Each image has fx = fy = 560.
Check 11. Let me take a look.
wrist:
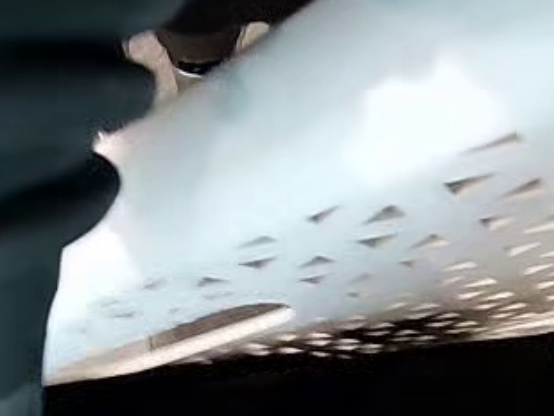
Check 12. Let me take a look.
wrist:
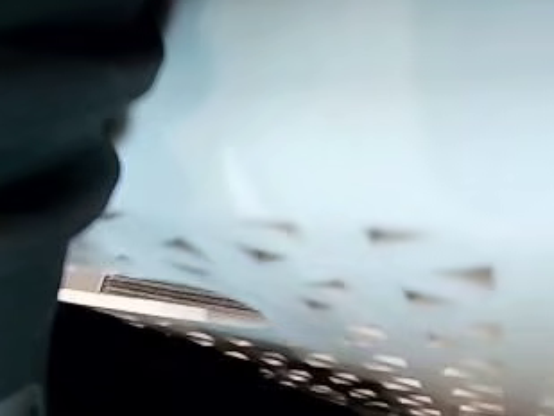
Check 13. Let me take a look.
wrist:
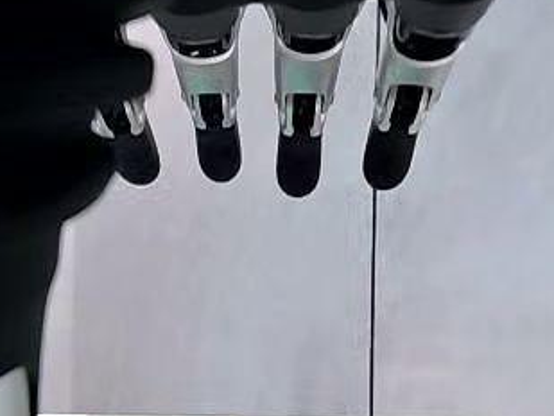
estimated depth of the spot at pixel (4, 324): 2.6 inches
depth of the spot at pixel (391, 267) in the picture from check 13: 32.8 inches
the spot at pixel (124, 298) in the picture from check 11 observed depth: 4.0 inches
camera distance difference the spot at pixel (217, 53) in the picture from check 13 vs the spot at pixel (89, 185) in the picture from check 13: 2.8 inches
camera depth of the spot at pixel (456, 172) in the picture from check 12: 2.0 inches
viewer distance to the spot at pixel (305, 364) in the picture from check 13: 35.7 inches
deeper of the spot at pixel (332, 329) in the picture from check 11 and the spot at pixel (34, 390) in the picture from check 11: the spot at pixel (332, 329) in the picture from check 11
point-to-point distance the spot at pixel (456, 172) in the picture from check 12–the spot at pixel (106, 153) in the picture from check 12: 1.3 inches
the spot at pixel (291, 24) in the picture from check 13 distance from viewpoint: 5.5 inches
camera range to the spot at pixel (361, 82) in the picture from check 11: 2.7 inches
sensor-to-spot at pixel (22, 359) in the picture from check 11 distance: 2.4 inches
